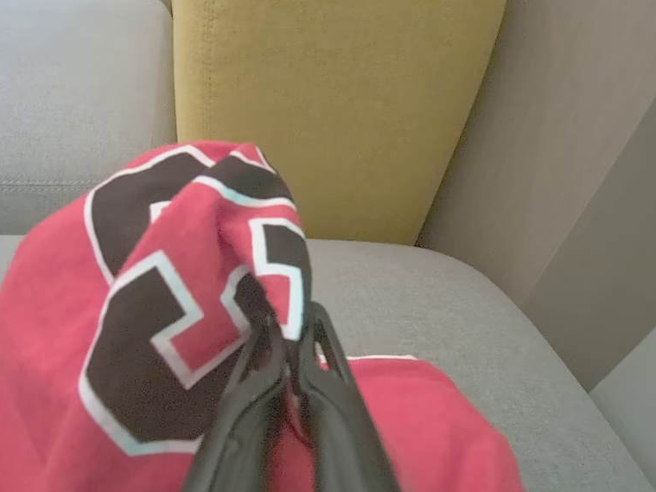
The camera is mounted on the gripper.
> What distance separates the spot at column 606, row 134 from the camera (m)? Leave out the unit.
0.36
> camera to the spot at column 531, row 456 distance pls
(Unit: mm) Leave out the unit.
248
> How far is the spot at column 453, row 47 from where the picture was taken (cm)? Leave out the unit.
42
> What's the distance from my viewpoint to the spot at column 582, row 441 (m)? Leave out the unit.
0.27
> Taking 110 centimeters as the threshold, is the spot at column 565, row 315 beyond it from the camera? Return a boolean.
False
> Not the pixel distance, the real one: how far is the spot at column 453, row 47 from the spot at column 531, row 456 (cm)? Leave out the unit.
35
